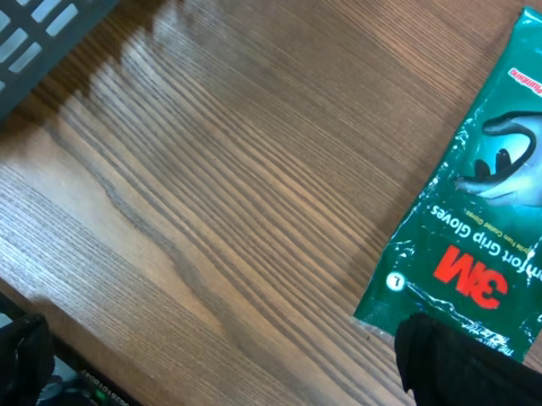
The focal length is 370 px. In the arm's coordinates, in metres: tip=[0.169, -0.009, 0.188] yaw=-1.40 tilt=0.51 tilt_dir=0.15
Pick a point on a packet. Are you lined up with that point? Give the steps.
Packet: pixel (479, 257)
Spot straight below the gripper: (224, 258)
Offset right in the image ≈ 0.200 m
Offset up in the image ≈ 0.004 m
Image right, in the arm's axes = (cos(yaw), sin(yaw)) = (cos(-1.40), sin(-1.40)) = (0.170, -0.985)
Image up, in the arm's axes = (-sin(yaw), cos(yaw)) = (0.985, 0.170)
Move = offset right · image right + offset up · image up = 0.200 · (0.170, -0.985) + 0.004 · (0.985, 0.170) = (0.038, -0.196) m
New position = tip + move = (0.169, -0.009) + (0.038, -0.196) = (0.207, -0.205) m
Length of the move = √(0.038² + (-0.196)²) = 0.200 m
Lined up (within 0.02 m)? 0.200 ≥ 0.02, so no
